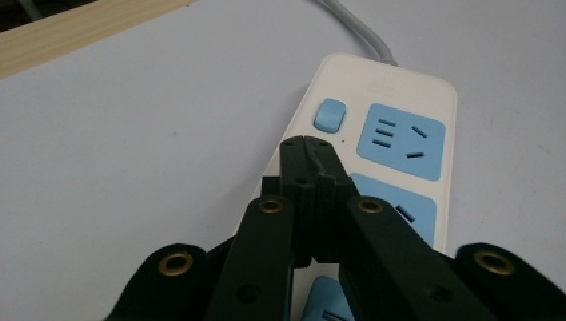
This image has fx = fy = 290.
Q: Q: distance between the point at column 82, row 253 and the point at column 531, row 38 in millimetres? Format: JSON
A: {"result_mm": 331}
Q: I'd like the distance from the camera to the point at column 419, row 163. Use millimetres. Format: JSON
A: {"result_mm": 121}
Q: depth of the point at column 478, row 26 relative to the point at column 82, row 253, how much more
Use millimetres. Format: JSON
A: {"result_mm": 107}
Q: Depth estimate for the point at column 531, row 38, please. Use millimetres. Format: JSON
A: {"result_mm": 226}
